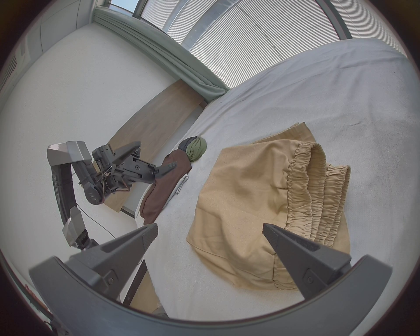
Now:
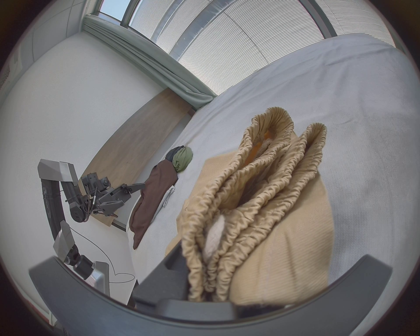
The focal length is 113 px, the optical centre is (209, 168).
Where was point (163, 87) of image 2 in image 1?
[176, 78]
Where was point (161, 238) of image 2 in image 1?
[175, 222]
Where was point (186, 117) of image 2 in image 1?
[198, 109]
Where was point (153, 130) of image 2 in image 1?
[165, 121]
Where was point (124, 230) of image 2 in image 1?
[132, 216]
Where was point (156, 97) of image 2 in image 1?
[169, 88]
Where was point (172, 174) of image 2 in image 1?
[185, 163]
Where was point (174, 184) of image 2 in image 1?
[187, 173]
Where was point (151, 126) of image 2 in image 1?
[163, 116]
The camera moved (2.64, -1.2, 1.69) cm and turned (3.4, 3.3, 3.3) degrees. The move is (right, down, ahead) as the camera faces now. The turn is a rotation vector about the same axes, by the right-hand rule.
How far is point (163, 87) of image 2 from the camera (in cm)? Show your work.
Match in image 1: (176, 78)
Lens distortion: too large to triangulate
Depth ≈ 112.3 cm
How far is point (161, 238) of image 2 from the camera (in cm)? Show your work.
Match in image 1: (175, 222)
Lens distortion: too large to triangulate
Depth ≈ 27.6 cm
